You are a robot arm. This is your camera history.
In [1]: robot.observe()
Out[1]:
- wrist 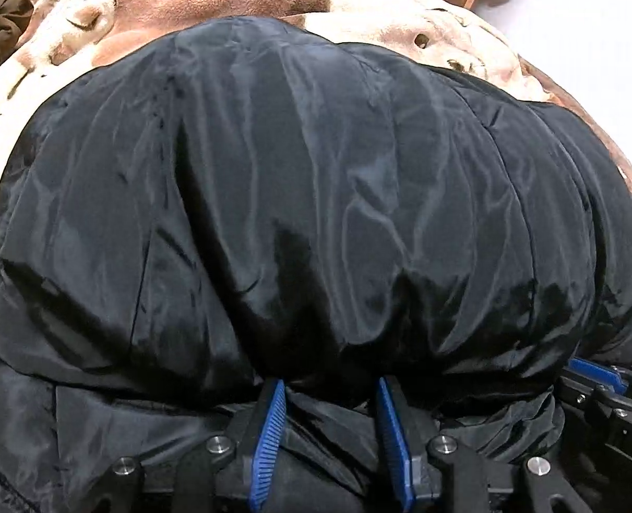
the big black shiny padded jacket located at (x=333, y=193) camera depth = 100 millimetres.
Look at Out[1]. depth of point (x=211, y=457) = 65 millimetres.
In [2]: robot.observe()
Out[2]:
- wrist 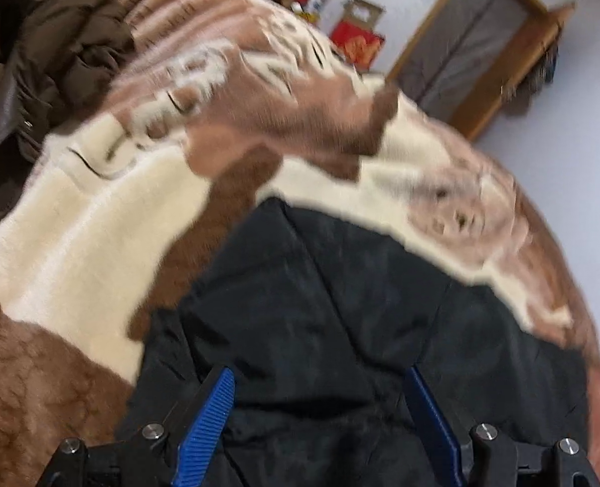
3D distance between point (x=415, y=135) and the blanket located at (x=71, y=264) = 606 millimetres.
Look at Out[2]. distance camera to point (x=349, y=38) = 2034 millimetres.
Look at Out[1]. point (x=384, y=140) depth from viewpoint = 111 millimetres.
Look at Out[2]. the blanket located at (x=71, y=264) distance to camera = 221 millimetres.
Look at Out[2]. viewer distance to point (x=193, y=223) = 320 millimetres.
